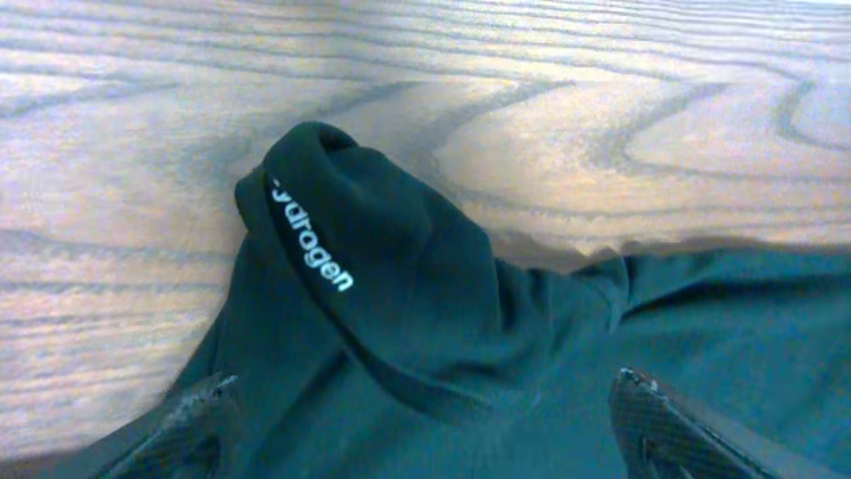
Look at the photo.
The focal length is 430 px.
What's the along-axis gap between the gripper tips and the white logo at [313, 246]?
Options: 11.6cm | 6.8cm
6.8cm

If I wanted my jaws lined up with the dark cloth at [439, 331], how far would I slide sideways?
0.4cm right

depth of the dark cloth at [439, 331]
Options: 69.4cm | 16.1cm | 33.4cm | 144.1cm
16.1cm

Which way to the white logo at [313, 246] from the tool tip, left or right?
Options: left | right
left

